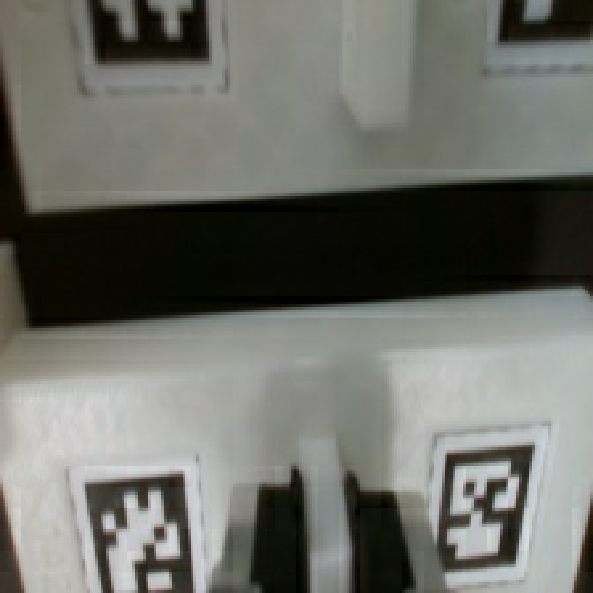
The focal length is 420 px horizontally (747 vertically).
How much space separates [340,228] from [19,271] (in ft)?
0.239

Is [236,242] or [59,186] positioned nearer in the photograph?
[59,186]

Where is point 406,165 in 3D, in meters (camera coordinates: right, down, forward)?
(0.021, -0.014, 0.084)

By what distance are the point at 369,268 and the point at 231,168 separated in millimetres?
39

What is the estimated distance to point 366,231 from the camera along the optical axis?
0.332ft

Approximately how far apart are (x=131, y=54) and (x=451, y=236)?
7.5cm

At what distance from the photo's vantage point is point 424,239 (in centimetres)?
10.3

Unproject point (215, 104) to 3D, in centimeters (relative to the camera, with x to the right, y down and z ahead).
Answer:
(-1.6, -2.0, 7.8)

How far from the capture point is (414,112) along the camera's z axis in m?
0.082

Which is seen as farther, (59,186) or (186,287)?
(186,287)

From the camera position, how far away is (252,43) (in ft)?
0.249

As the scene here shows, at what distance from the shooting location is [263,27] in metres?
0.075

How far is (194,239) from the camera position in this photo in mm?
97

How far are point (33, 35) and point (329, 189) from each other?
0.055 metres

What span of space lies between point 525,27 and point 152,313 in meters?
0.087

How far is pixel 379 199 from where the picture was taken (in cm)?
9.9

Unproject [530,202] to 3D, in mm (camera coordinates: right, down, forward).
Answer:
(57, -12, 103)

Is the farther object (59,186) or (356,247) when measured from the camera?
(356,247)

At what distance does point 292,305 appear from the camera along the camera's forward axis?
0.104 metres

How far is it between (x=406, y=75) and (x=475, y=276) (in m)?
0.055

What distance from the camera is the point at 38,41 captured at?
0.236 feet
